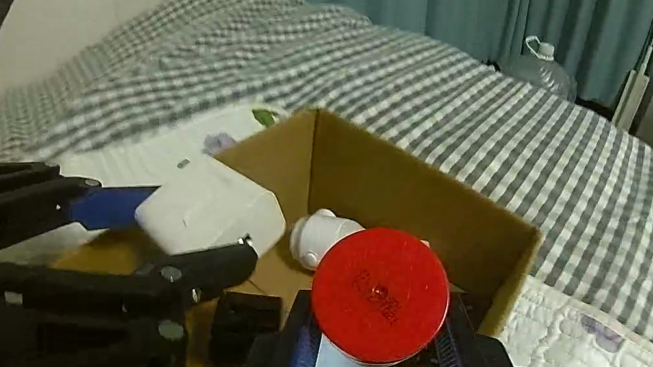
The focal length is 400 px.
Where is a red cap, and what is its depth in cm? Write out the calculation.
Pixel: (380, 293)
Endpoints: (332, 342), (428, 247)
Apparent span = √((428 − 332)² + (342 − 247)²) = 135 px
Real span ≈ 3.4 cm
Depth = focal length × real span / apparent span = 400 × 3.4 / 135 = 10.1 cm
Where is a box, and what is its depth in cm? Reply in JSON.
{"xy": [315, 162], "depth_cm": 31.4}
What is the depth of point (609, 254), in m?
0.311
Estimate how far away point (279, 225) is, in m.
0.168
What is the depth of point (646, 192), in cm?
35.7
